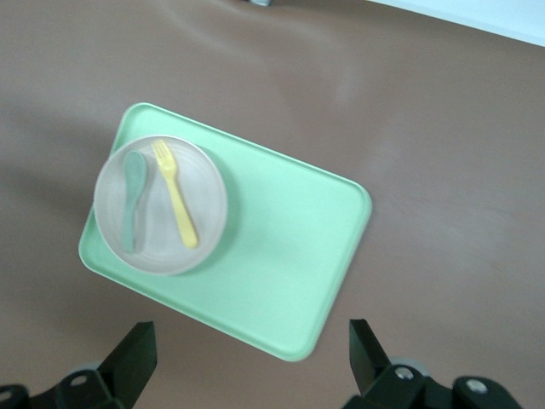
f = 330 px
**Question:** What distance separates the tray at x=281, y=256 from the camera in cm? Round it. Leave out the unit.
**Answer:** 46

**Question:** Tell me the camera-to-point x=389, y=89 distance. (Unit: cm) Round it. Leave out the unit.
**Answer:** 44

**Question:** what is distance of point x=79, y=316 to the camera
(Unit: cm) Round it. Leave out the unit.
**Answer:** 51

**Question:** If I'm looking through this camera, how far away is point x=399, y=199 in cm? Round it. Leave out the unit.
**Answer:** 44

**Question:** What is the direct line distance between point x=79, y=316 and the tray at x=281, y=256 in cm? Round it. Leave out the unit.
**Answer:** 34

